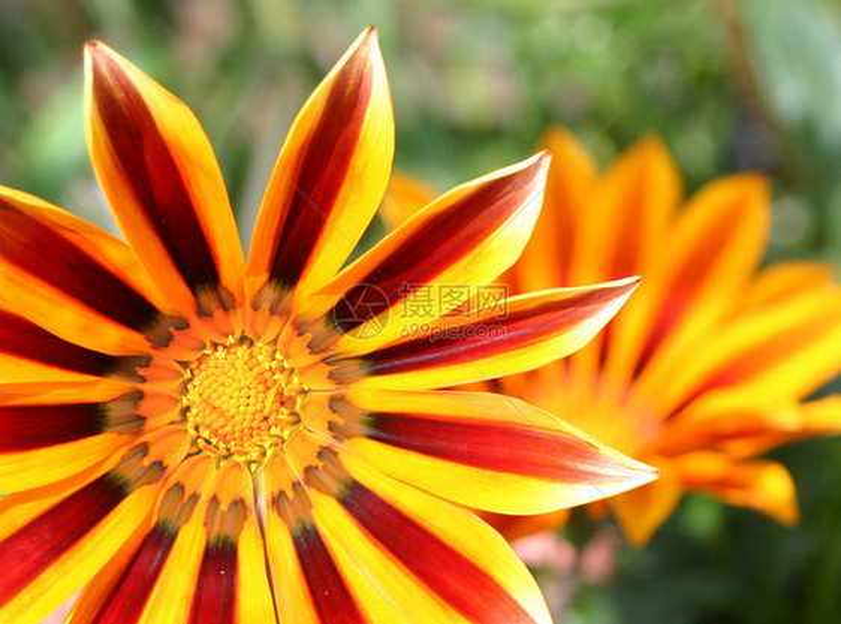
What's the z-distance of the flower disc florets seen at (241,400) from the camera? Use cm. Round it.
15 cm or so.
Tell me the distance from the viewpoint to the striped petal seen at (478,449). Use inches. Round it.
6 in or so.
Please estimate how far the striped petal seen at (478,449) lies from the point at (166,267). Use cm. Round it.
4 cm or so.
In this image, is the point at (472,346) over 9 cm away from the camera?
Yep.
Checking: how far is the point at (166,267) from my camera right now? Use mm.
I'd say 146 mm.
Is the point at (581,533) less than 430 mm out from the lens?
Yep.
